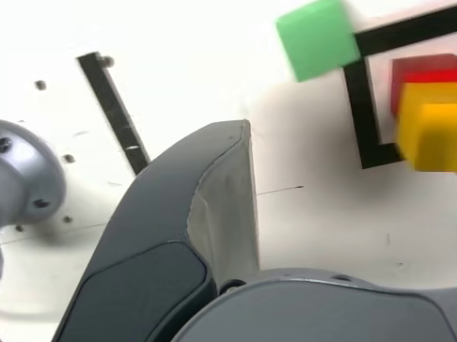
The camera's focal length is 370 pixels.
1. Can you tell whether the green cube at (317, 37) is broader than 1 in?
yes
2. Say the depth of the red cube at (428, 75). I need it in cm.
21.9 cm
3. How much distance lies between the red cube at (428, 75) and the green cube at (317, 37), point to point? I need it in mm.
71 mm
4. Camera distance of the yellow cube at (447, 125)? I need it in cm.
19.4 cm
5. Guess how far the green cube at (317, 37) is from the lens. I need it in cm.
21.6 cm
